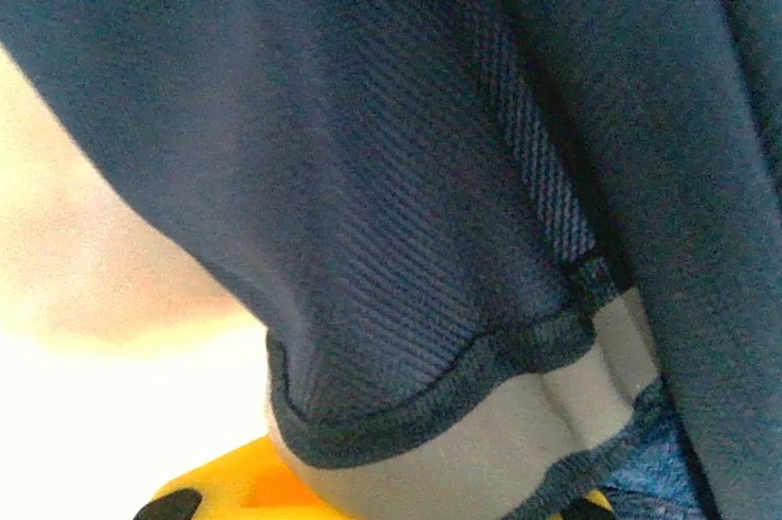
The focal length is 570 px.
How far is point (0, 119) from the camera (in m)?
0.085
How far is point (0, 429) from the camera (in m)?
0.094
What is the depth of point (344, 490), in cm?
5.6
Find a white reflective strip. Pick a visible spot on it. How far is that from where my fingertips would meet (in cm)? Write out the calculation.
Where the fingertips would meet: at (377, 431), depth ≈ 9.4 cm
White reflective strip: at (437, 493), depth ≈ 5.3 cm
Forward = object depth - fingertip depth = 5.3 - 9.4 = -4.1 cm
Right of the fingertips ≈ 0.5 cm
Down from the fingertips ≈ -0.9 cm
Total distance = √(forward² + right² + down²) = √((-4.1)² + 0.5² + (-0.9)²) = 4.2 cm
